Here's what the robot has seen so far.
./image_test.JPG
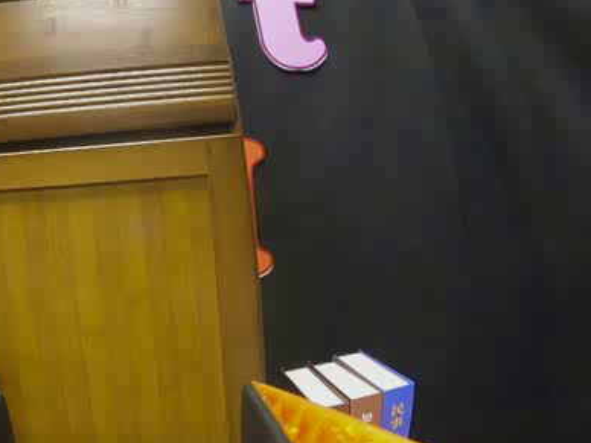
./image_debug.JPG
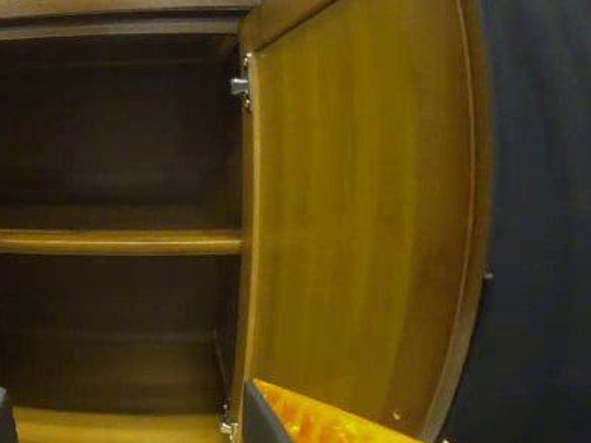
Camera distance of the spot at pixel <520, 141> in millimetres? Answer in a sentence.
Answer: Measured from the camera, the spot at pixel <520, 141> is 1169 millimetres away.
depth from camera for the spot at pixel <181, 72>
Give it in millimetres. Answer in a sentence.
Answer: Along the camera's viewing axis, the spot at pixel <181, 72> is 822 millimetres out.
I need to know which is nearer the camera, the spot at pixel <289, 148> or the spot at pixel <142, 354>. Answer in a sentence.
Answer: Comparing how far the spot at pixel <289, 148> and the spot at pixel <142, 354> are from the camera, the nearer is the spot at pixel <289, 148>.
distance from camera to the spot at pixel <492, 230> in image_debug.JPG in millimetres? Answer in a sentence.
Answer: The spot at pixel <492, 230> in image_debug.JPG appears at a camera distance of 1238 millimetres.
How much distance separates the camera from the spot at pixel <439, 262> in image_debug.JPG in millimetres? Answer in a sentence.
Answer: The depth of the spot at pixel <439, 262> in image_debug.JPG is 198 millimetres.
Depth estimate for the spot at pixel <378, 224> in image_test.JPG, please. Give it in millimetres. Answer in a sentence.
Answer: Relative to the camera, the spot at pixel <378, 224> in image_test.JPG sits at a depth of 1159 millimetres.
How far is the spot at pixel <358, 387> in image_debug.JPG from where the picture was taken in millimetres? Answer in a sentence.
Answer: By my estimate, the spot at pixel <358, 387> in image_debug.JPG is 263 millimetres from the camera.
